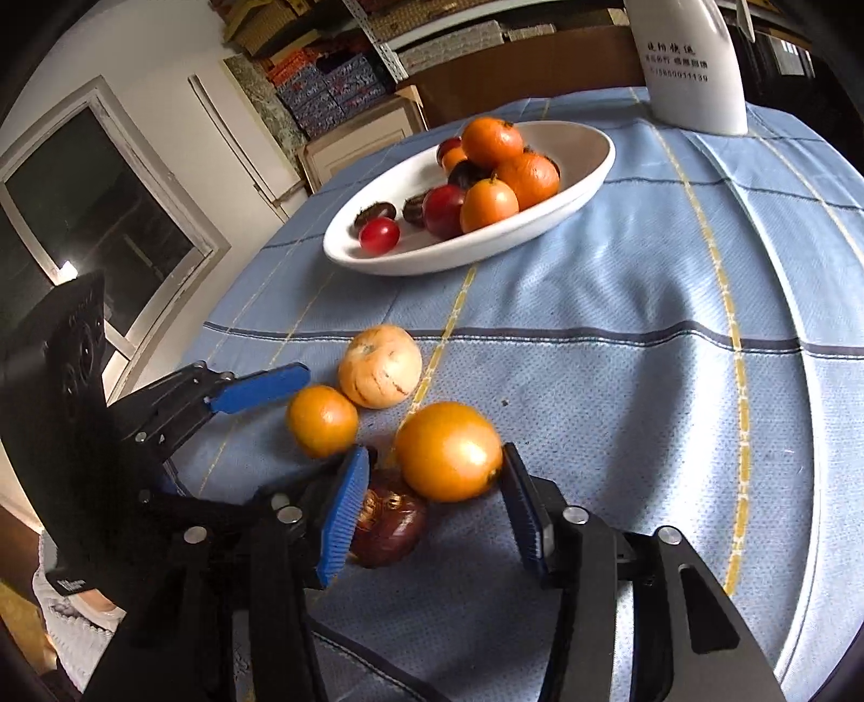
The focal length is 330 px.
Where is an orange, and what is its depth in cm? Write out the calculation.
Pixel: (448, 449)
Endpoints: (401, 467), (498, 435)
Apparent span = √((498 - 401)² + (467 - 435)²) = 102 px
Actual span ≈ 3.6 cm
Depth = focal length × actual span / apparent span = 330 × 3.6 / 102 = 11.6 cm
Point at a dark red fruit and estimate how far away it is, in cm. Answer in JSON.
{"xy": [379, 235], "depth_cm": 23.9}
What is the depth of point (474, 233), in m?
0.161
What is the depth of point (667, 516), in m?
0.084
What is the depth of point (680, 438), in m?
0.097
